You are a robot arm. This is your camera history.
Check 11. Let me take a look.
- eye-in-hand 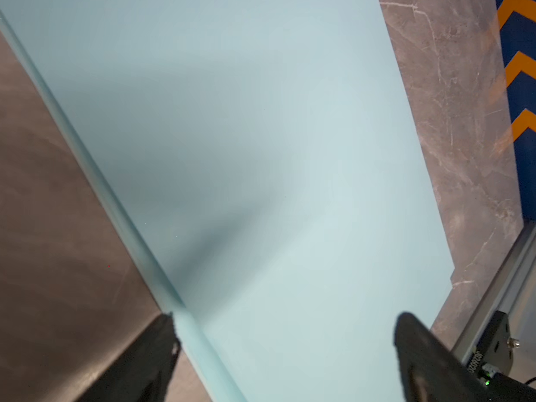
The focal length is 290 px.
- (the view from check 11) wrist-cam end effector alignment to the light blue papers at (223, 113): left by 30 millimetres; up by 47 millimetres
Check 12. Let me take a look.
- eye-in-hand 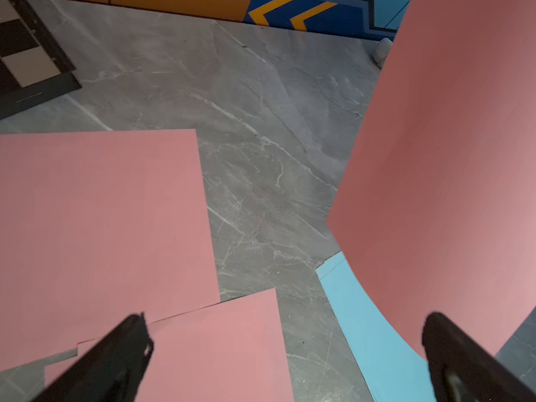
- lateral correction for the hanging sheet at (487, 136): right
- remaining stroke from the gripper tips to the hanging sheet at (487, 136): 122 millimetres
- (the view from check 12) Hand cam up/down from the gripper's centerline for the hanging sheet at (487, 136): up
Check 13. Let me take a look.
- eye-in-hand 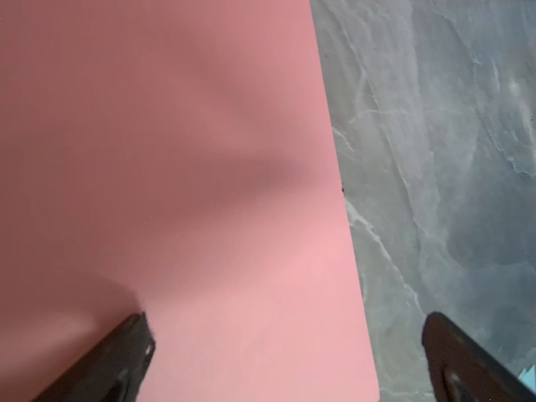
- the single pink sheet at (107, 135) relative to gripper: left by 58 millimetres; up by 54 millimetres; forward by 25 millimetres
